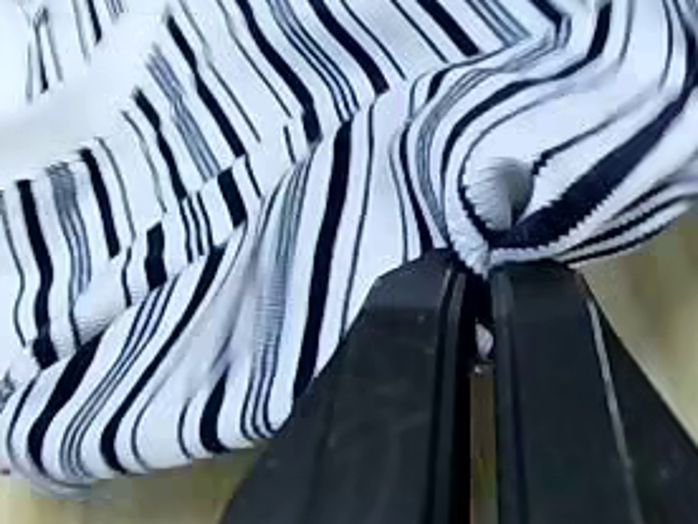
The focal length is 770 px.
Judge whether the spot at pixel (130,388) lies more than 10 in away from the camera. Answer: nope
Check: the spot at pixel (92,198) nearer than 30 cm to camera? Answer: yep
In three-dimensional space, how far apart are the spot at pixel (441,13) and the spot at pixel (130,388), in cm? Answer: around 10.0 cm
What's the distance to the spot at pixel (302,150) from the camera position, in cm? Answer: around 17.4 cm
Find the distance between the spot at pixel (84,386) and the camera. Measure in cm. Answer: around 16.9 cm
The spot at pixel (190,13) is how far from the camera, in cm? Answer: around 21.6 cm
